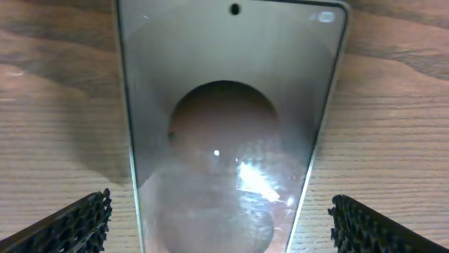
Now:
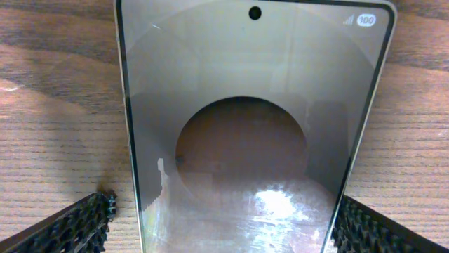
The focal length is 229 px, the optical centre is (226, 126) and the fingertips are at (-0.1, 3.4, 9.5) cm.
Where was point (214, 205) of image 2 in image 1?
[202, 177]
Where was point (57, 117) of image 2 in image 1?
[60, 100]
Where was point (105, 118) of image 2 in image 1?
[104, 101]
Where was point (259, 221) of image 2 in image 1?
[241, 191]
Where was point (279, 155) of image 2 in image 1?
[258, 132]
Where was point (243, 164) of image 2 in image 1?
[228, 140]
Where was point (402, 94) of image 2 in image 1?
[360, 80]
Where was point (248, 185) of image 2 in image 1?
[231, 159]
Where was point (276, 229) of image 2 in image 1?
[256, 197]
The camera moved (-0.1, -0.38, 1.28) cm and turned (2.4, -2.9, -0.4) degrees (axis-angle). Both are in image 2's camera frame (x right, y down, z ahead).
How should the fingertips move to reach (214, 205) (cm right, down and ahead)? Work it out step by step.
In image 1: (202, 177)
Lens distortion: small
Without the rotation = (202, 177) rotated by (-2.4, 2.9, 0.4) degrees = (213, 187)
Shift in y = 187 − 205 = -18 px
Pixels from centre = 187 − 126 = 61 px
Depth = (focal length × move down − pixels from centre × move ahead) ÷ shift = (229 × (-0.38) − 61 × 1.28) ÷ (-18) = (-87.02 − 78.08) ÷ (-18) = -165.1 ÷ (-18) = 9.2 cm
Right of the camera = (x − centre x) × depth ÷ focal length = (214 − 226) × 9.2 ÷ 229 = -0.5 cm
Down from the camera = (y − centre y) × depth ÷ focal length = (205 − 126) × 9.2 ÷ 229 = 3.2 cm
From the fingertips = (right, down, depth) − fingertips = (-0.5, 3.2, 9.2) − (-0.1, 3.4, 9.5) = (-0.4, -0.2, -0.3) cm
Would closing now pinch that exact spot? yes
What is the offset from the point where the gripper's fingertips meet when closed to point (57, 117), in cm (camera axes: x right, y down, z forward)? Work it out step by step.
In image 1: (60, 100)
Lens distortion: small
Without the rotation = (60, 100) rotated by (-2.4, 2.9, 0.4) degrees = (78, 109)
Shift in x = 78 − 57 = 21 px
Pixels from centre = 78 − 226 = -148 px
Depth = (focal length × move right − pixels from centre × move ahead) ÷ shift = (229 × (-0.1) − (-148) × 1.28) ÷ 21 = (-22.9 − (-189.44)) ÷ 21 = 166.54 ÷ 21 = 7.9 cm
Right of the camera = (x − centre x) × depth ÷ focal length = (57 − 226) × 7.9 ÷ 229 = -5.8 cm
Down from the camera = (y − centre y) × depth ÷ focal length = (117 − 126) × 7.9 ÷ 229 = -0.3 cm
From the fingertips = (right, down, depth) − fingertips = (-5.8, -0.3, 7.9) − (-0.1, 3.4, 9.5) = (-5.7, -3.7, -1.6) cm
Would closing now pinch that exact spot? no
